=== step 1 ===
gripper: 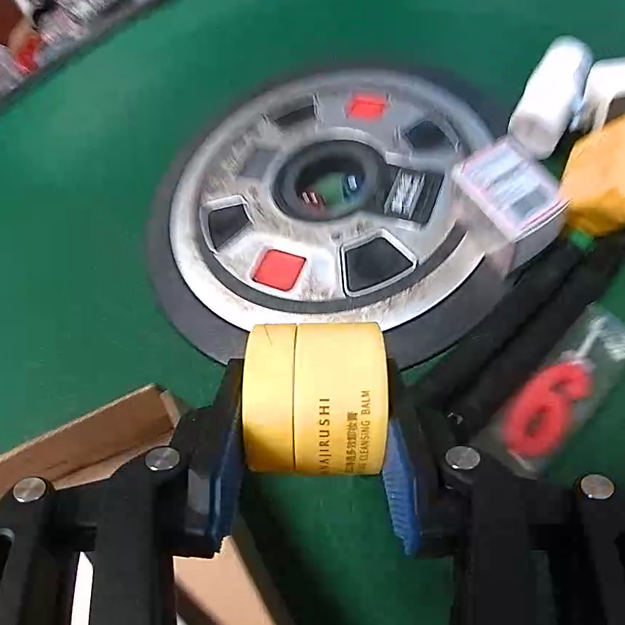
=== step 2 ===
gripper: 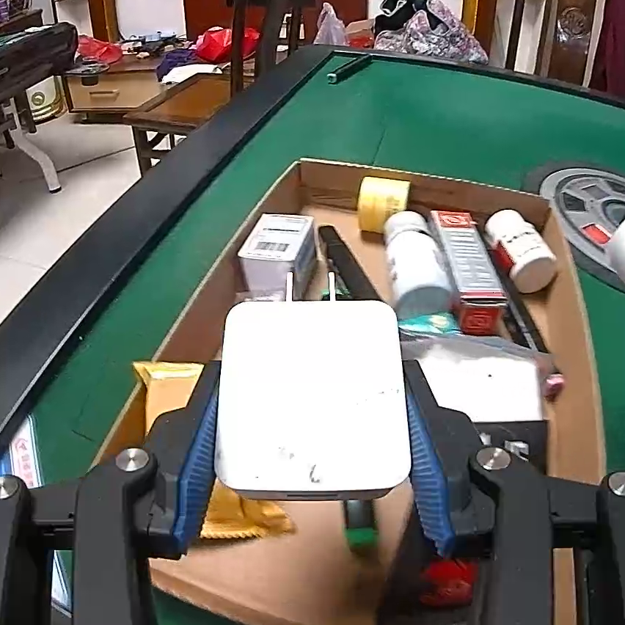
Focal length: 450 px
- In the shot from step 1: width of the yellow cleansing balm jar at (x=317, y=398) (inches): 1.3
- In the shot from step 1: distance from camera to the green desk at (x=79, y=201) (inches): 11.9
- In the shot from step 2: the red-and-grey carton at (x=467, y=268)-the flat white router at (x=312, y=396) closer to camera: flat white router
